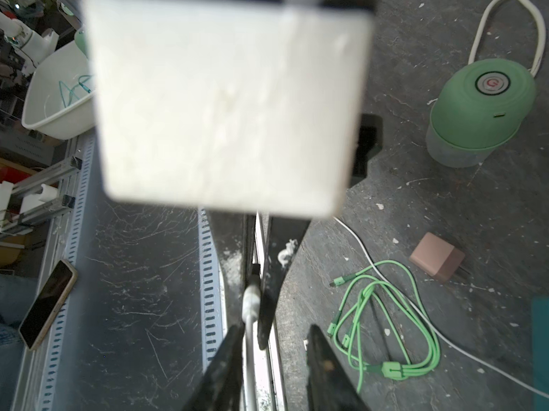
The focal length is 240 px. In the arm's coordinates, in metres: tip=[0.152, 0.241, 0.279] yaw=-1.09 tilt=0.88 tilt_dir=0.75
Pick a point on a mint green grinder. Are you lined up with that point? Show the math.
Mint green grinder: at (485, 100)
Where the gripper would land if it went straight down: (336, 311)
Error right in the image ≈ 0.180 m
Error up in the image ≈ 0.195 m
Image right, in the arm's axes = (cos(yaw), sin(yaw)) = (cos(-1.09), sin(-1.09)) = (0.462, -0.887)
Image up, in the arm's axes = (-sin(yaw), cos(yaw)) = (0.887, 0.462)
Move = error right · image right + error up · image up = 0.180 · (0.462, -0.887) + 0.195 · (0.887, 0.462) = (0.256, -0.070) m
Goal = tip + move = (0.152, 0.241) + (0.256, -0.070) = (0.408, 0.171) m
Length of the move = √(0.256² + (-0.070)²) = 0.265 m
Lined up (within 0.02 m)? 0.265 ≥ 0.02, so no
